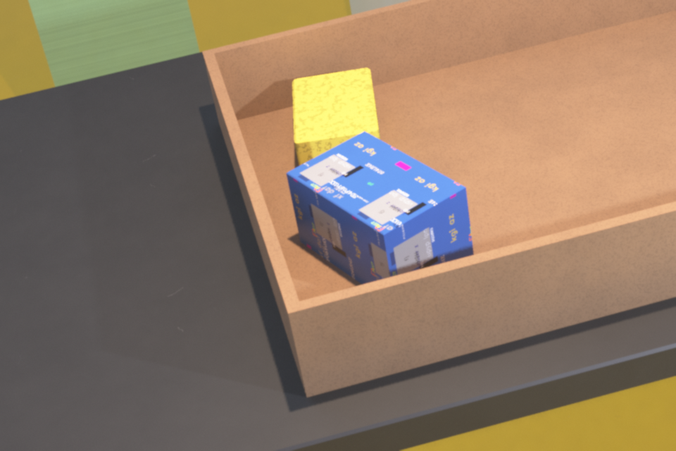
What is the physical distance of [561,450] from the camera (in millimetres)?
1853

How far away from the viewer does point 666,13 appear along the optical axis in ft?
4.22

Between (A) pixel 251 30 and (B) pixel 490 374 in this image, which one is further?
(A) pixel 251 30

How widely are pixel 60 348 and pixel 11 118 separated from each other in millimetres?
384

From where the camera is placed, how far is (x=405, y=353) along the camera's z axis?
3.043 ft

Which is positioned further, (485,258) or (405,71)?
(405,71)

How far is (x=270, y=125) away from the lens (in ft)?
4.04

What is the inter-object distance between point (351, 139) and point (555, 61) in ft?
0.92

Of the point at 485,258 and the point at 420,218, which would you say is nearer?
the point at 485,258

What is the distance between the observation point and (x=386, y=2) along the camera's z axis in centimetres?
239.6

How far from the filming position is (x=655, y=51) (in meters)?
1.23

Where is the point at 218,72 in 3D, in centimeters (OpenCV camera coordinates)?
(-10.4, -13.3, 117.5)

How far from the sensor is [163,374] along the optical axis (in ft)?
3.19

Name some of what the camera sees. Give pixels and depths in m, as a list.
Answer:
- box (379, 211): 0.974 m

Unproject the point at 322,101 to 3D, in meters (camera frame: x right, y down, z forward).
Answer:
(-0.013, -0.107, 1.170)

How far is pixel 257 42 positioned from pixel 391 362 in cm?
39.7

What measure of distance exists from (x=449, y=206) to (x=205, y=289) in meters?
0.21

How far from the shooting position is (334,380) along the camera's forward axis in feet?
3.04
